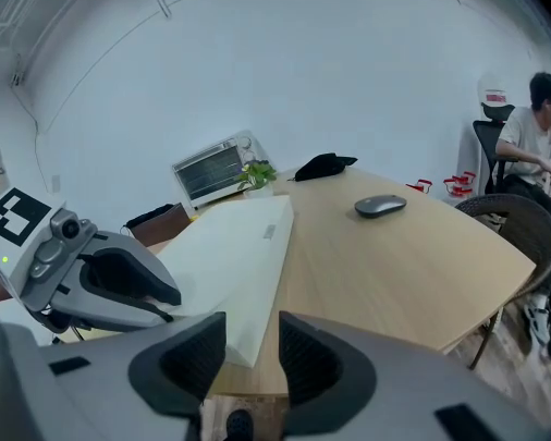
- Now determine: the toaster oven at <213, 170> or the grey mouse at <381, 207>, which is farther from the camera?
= toaster oven
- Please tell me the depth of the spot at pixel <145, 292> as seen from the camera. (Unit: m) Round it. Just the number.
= 0.12
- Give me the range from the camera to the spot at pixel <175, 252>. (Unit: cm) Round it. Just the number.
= 21
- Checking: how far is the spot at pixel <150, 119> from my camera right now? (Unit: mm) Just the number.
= 764
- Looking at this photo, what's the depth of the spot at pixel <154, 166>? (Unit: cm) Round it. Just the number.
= 89
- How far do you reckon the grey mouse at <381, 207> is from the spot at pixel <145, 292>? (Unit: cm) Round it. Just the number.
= 38
